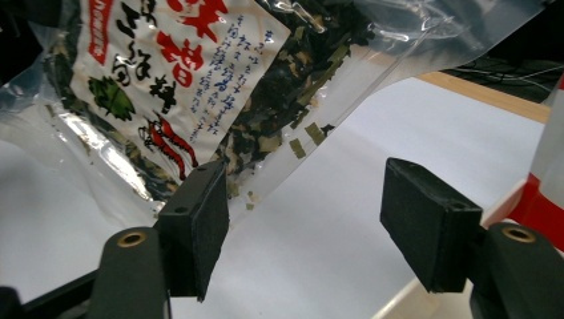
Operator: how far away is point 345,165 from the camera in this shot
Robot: About 11.6 inches.
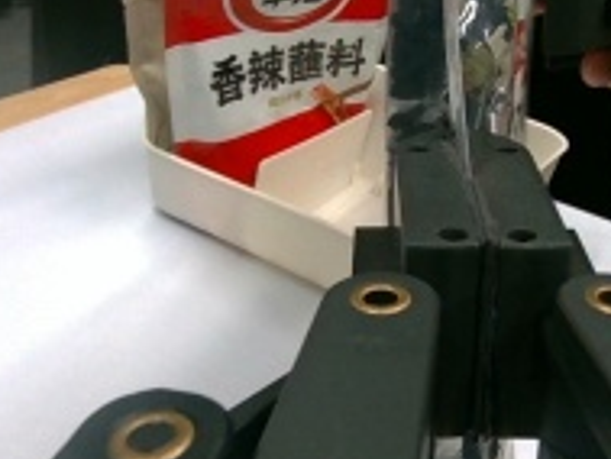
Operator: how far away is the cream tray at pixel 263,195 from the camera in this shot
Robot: About 15.5 inches.
